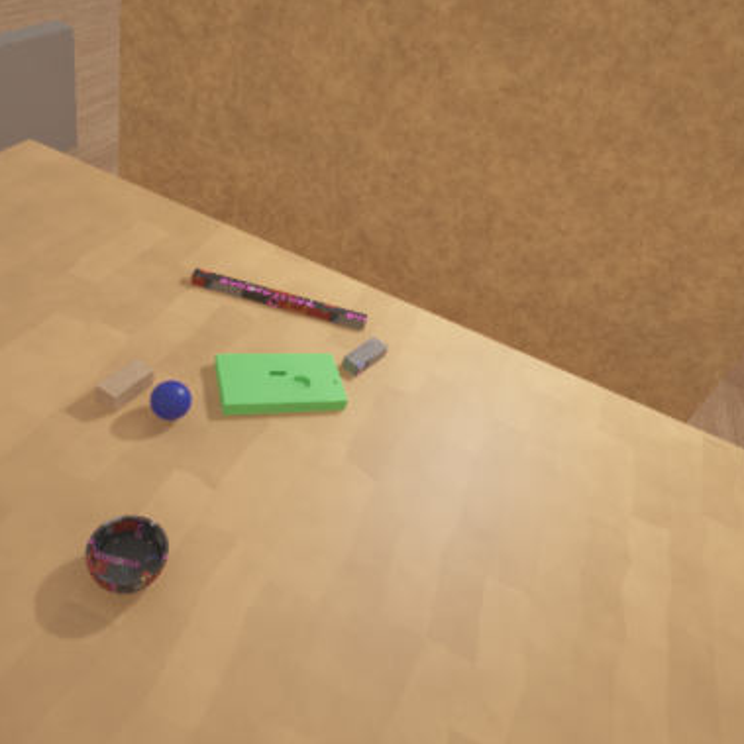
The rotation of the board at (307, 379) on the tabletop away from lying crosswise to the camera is 17°.
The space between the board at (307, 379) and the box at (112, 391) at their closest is 7.0 centimeters.
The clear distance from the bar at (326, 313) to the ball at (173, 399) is 20.9 centimeters.
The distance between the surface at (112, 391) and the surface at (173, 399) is 6.5 centimeters.
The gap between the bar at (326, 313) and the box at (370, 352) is 3.1 centimeters.
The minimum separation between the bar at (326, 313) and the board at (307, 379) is 8.2 centimeters.
